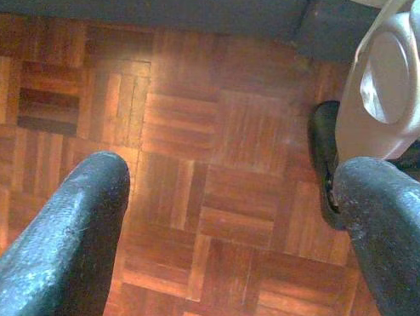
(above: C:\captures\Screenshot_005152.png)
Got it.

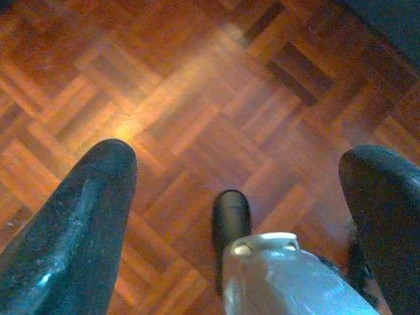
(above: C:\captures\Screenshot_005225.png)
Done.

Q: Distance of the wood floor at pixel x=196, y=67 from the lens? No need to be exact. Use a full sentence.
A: The distance from the camera to the wood floor at pixel x=196, y=67 is 67 cm.
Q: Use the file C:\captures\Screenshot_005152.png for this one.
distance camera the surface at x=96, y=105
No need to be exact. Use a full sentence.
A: The camera is separated from the surface at x=96, y=105 by 64 cm.
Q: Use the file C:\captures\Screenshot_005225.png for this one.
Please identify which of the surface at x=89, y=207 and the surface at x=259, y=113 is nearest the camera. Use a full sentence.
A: Between the surface at x=89, y=207 and the surface at x=259, y=113, the lens is nearest to the surface at x=89, y=207.
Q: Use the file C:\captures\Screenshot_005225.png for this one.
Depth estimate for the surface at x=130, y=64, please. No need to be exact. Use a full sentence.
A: The distance between the lens and the surface at x=130, y=64 is 66 cm.
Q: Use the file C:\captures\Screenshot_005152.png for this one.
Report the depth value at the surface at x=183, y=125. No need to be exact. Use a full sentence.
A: The surface at x=183, y=125 appears at a camera distance of 62 cm.
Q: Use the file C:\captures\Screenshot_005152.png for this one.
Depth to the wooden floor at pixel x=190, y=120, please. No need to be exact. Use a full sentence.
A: By my estimate, the wooden floor at pixel x=190, y=120 is 62 cm from the camera.
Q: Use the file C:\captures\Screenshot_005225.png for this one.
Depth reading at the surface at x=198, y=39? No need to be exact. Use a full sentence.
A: The z-distance from the camera to the surface at x=198, y=39 is 67 cm.
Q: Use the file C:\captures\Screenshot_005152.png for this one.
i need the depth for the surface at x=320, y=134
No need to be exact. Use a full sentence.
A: Relative to the camera, the surface at x=320, y=134 sits at a depth of 56 cm.
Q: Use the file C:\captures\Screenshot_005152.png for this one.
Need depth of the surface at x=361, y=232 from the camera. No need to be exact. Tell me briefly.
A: The surface at x=361, y=232 sits 9 cm from the camera.
